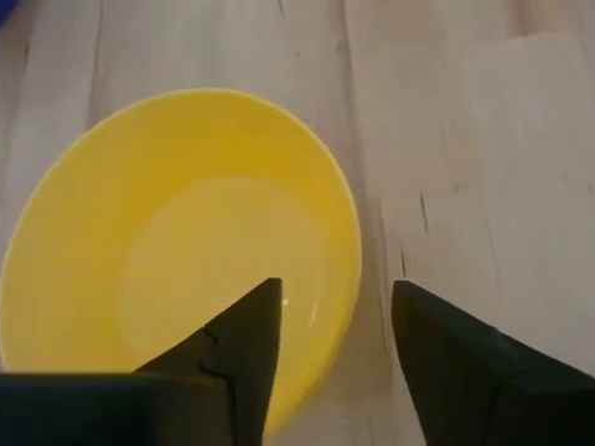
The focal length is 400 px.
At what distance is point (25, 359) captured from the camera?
12.6 cm

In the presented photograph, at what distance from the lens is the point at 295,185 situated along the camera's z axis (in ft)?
0.504

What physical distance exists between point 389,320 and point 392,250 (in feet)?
0.088

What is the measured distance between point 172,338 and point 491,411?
126mm

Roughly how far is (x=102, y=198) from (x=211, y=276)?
0.052 meters

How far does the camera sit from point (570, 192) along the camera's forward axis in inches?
5.83

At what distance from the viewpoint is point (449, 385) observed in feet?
0.241

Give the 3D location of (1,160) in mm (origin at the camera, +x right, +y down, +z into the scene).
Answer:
(-161, -34, 221)

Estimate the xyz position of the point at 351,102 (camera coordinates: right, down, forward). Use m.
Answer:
(0.025, -0.055, 0.182)

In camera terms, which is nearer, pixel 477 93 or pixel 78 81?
pixel 477 93

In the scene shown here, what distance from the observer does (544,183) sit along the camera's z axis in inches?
5.95

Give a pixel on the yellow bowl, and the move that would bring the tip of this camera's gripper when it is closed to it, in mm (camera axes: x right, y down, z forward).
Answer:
(174, 236), offset (-65, -14, 61)

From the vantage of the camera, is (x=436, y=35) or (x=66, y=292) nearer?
(x=66, y=292)

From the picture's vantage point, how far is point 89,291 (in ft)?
0.510

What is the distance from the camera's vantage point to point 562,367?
0.201ft

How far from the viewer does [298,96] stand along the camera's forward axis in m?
0.189

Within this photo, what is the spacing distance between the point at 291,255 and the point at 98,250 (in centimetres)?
7.7
